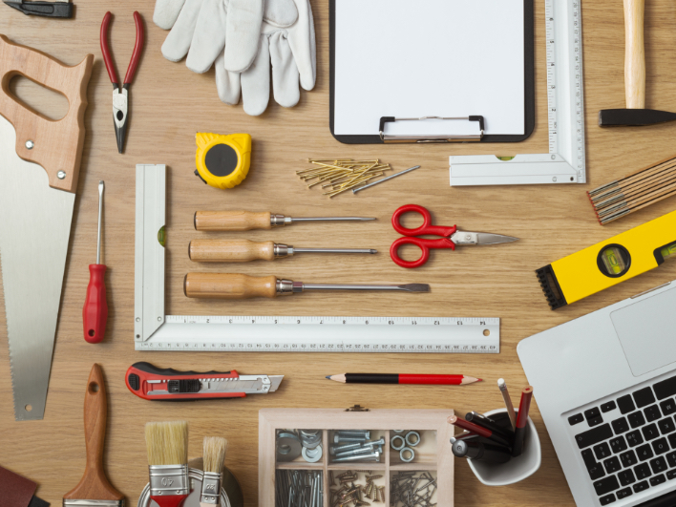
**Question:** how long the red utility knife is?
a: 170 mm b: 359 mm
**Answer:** a

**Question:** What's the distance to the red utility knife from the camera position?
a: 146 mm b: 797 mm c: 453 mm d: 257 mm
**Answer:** b

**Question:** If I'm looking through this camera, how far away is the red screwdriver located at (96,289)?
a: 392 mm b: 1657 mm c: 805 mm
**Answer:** c

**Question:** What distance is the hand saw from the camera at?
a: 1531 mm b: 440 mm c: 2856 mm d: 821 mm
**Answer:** d

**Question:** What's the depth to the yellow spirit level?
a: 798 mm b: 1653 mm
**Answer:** a

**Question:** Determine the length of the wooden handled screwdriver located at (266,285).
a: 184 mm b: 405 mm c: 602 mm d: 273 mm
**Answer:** d

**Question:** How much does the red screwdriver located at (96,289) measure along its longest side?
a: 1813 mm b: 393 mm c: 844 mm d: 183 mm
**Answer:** d

